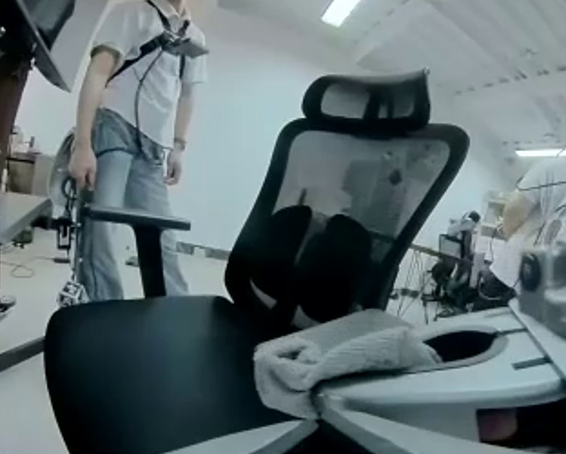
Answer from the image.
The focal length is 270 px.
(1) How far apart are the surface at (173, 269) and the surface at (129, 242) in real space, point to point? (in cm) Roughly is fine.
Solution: About 164 cm
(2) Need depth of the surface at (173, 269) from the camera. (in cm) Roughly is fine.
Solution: About 122 cm
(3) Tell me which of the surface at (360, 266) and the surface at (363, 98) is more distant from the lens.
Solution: The surface at (363, 98)
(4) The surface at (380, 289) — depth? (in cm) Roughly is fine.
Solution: About 49 cm
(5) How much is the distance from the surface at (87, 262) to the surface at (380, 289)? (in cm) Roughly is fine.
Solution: About 106 cm
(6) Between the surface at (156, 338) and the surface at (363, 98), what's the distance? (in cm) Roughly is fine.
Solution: About 67 cm
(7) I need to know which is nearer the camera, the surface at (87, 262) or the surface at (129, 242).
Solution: The surface at (87, 262)
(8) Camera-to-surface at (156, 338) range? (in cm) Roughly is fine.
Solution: About 42 cm
